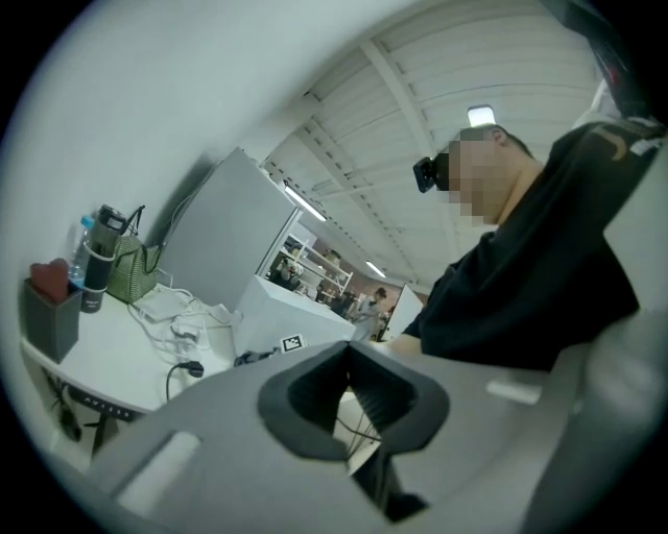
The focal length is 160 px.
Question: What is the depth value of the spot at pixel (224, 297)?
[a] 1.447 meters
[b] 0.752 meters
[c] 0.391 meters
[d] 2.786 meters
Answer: [b] 0.752 meters

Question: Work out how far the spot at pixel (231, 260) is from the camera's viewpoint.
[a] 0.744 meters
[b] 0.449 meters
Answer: [a] 0.744 meters

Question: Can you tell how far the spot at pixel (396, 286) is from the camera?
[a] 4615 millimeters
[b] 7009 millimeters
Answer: [a] 4615 millimeters

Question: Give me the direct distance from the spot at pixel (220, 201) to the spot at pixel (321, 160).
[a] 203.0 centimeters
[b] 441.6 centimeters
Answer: [a] 203.0 centimeters

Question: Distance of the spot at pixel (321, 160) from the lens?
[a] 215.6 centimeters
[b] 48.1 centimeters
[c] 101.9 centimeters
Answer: [a] 215.6 centimeters

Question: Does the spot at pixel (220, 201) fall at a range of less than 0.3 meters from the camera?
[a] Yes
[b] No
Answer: [b] No

